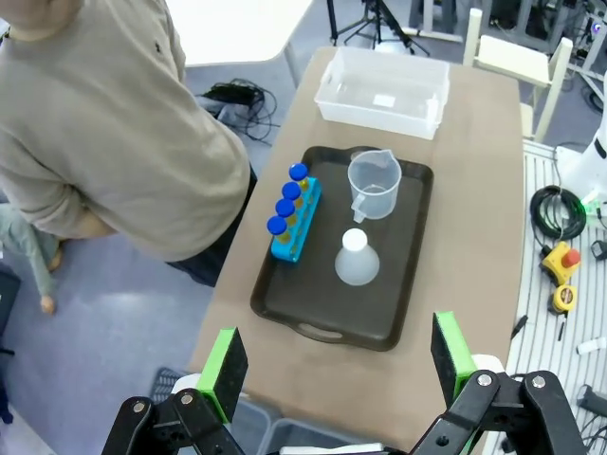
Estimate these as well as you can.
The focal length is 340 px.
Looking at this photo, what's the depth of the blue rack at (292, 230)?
~64.8 cm
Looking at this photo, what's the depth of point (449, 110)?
~76.7 cm
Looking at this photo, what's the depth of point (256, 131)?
~201.6 cm
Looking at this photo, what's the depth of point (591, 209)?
~69.8 cm
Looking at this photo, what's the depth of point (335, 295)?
~64.6 cm
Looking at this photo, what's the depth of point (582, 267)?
~68.1 cm
